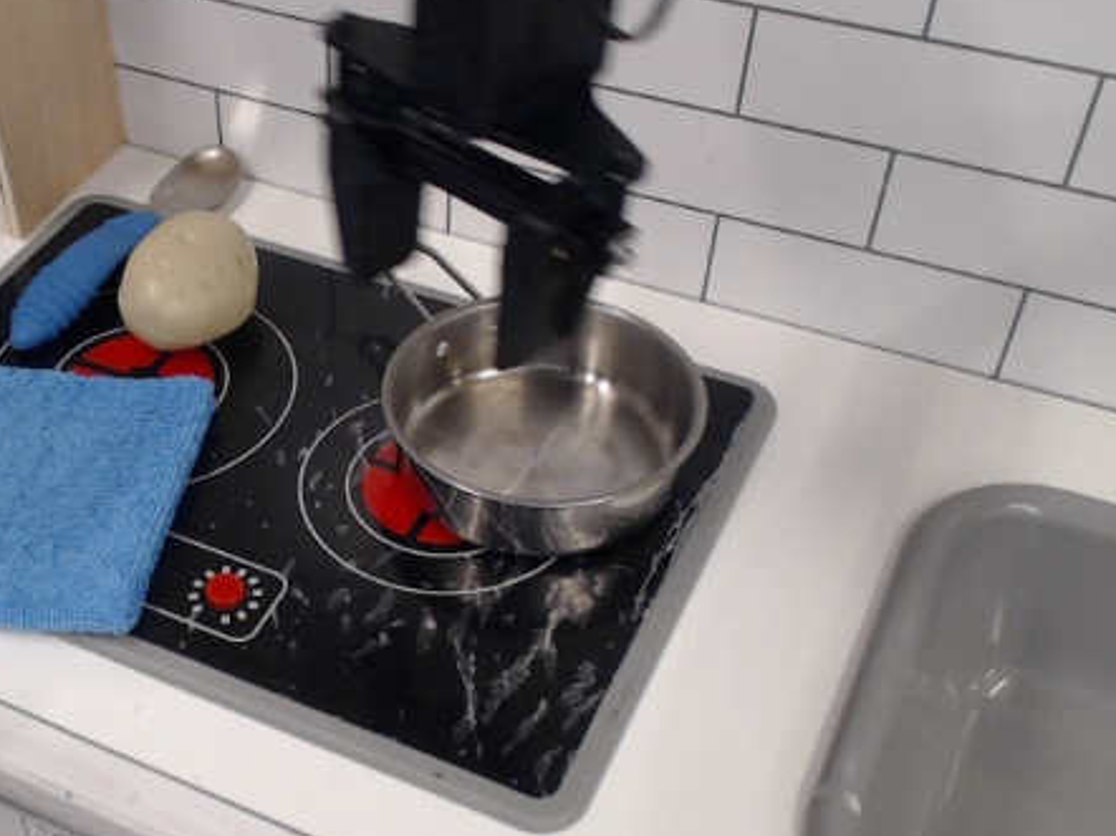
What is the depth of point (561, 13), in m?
0.36
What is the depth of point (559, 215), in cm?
36.6
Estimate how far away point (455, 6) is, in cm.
35.6
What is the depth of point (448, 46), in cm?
36.4
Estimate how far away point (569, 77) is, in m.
0.38
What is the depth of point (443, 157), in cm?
39.4
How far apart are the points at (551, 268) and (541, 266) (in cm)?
0.3
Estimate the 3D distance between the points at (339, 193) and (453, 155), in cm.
3.9
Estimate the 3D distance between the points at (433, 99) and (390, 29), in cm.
3.8
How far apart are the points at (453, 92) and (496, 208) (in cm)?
3.3
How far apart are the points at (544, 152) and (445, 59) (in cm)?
3.3
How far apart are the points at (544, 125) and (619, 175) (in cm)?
2.7
